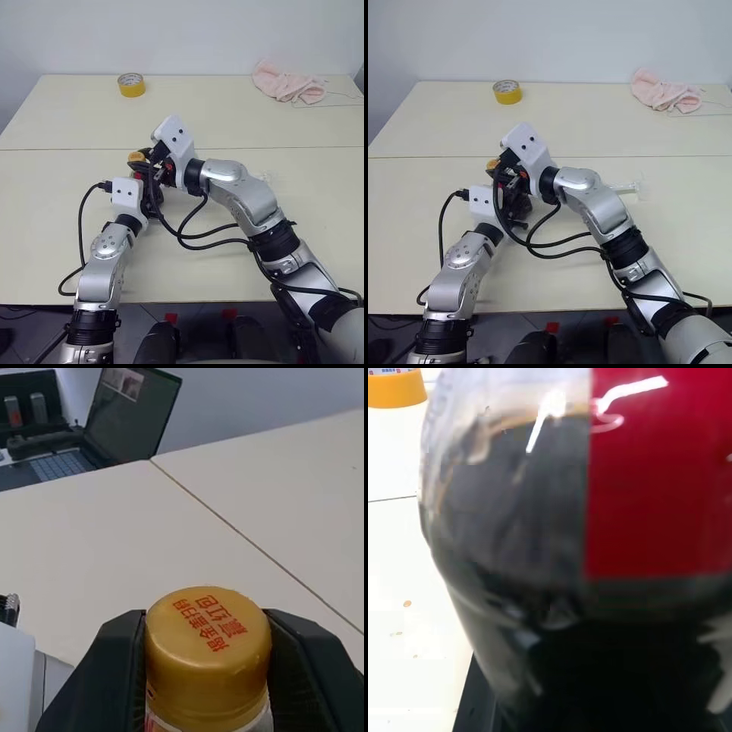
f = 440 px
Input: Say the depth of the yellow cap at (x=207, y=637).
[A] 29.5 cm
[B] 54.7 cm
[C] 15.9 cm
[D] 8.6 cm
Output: D
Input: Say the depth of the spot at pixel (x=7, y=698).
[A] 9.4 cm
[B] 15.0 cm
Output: A
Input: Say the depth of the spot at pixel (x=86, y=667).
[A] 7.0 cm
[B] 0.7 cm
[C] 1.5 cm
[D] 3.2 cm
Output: A
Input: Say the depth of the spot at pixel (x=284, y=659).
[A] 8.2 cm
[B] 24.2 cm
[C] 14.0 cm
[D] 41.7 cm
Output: A
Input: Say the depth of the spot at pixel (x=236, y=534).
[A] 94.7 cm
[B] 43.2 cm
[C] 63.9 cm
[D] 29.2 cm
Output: B
